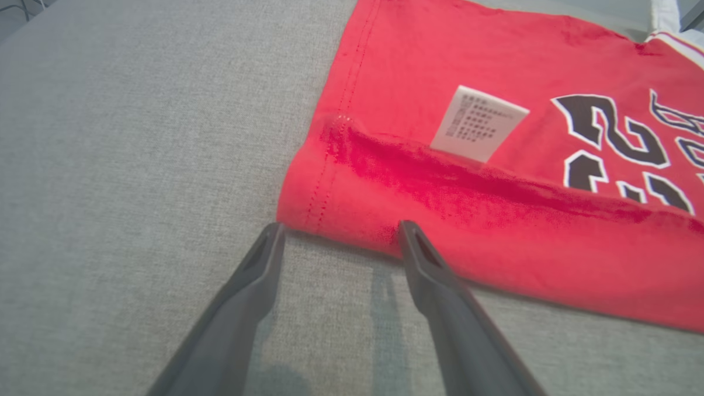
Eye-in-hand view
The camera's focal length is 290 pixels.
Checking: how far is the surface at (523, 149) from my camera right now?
16.2cm
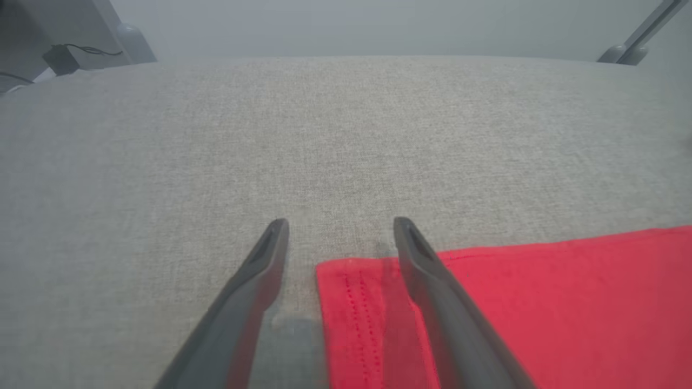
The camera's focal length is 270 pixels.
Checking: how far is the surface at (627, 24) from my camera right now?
42.7cm
